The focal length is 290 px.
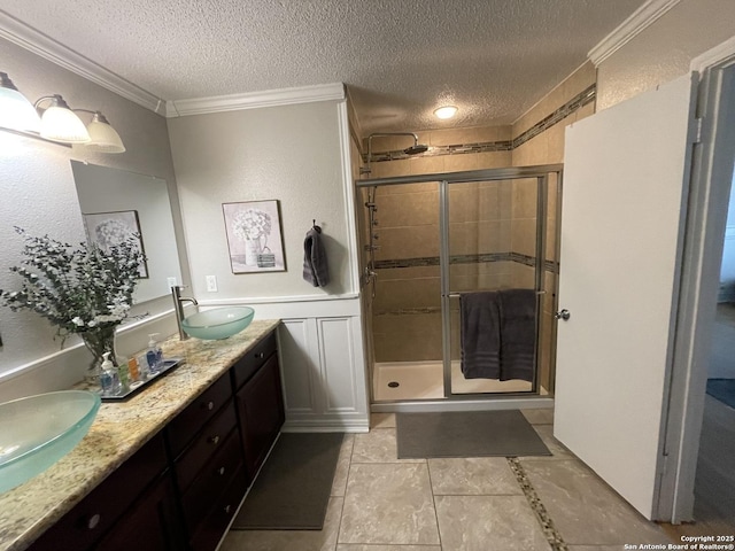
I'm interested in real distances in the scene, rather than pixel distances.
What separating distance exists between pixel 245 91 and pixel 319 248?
107cm

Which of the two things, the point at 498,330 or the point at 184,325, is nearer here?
the point at 184,325

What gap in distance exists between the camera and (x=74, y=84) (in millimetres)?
1401

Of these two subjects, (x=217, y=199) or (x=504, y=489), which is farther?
(x=217, y=199)

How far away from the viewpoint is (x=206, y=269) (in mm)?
2070

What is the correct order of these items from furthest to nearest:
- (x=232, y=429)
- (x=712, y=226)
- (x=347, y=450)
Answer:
(x=347, y=450) > (x=232, y=429) > (x=712, y=226)

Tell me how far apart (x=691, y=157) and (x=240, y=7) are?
73.1 inches

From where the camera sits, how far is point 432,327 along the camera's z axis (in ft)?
10.0

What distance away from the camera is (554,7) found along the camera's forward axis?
1.27 meters

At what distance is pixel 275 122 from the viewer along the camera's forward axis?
1.90m

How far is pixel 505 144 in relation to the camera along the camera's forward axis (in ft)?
9.45

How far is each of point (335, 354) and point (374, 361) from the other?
3.50 feet

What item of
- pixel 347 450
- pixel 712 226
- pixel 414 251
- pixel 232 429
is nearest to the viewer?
pixel 712 226

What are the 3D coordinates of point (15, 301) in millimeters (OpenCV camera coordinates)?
(-1299, 95, 1089)

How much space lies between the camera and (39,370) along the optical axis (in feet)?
3.89

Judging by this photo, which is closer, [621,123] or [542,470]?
[621,123]

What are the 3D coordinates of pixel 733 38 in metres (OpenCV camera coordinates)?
(1.24, -0.81, 1.00)

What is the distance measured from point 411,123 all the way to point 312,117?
1119 mm

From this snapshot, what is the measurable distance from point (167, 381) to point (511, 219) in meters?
2.55

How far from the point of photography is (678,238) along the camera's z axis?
1.17 metres

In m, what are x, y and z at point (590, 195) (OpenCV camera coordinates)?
(1.15, -0.41, 1.52)

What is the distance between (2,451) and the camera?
3.01 feet

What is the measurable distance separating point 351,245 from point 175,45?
1.32 m
